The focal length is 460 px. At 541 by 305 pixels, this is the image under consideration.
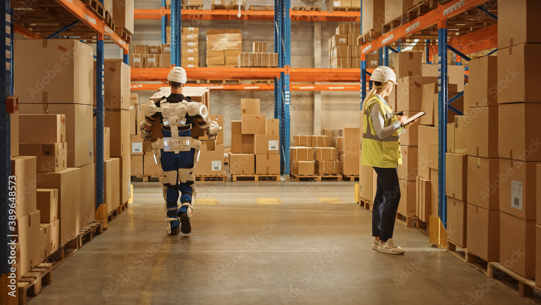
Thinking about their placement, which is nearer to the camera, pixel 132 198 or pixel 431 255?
pixel 431 255

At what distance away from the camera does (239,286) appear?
3848 millimetres

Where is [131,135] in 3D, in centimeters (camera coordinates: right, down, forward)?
(-359, -45, 1180)

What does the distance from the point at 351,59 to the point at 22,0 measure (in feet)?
28.9

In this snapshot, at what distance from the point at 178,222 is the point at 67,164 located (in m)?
1.51

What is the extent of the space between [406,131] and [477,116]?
205 centimetres

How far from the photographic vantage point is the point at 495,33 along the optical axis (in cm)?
664

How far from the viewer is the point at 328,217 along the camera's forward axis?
7074 mm

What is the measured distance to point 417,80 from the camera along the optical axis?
6277 mm

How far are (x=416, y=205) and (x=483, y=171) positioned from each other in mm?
2116

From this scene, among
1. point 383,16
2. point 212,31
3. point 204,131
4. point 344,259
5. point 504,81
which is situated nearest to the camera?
point 504,81

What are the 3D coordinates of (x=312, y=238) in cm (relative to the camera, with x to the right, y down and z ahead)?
(53, 107, 570)

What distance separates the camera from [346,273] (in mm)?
4211

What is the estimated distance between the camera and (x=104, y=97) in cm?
693

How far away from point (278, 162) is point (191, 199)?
21.1ft

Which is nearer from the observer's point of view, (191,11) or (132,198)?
(132,198)

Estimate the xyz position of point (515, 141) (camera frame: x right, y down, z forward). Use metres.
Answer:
(2.01, -0.09, 3.74)

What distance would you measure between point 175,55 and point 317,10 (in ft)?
18.7

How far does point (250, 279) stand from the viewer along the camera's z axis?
404 cm

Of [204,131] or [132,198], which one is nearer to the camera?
[204,131]

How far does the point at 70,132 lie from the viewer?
201 inches

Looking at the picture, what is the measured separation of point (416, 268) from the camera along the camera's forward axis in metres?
4.37

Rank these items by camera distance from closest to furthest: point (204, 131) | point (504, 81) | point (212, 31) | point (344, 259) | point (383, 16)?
point (504, 81)
point (344, 259)
point (204, 131)
point (383, 16)
point (212, 31)
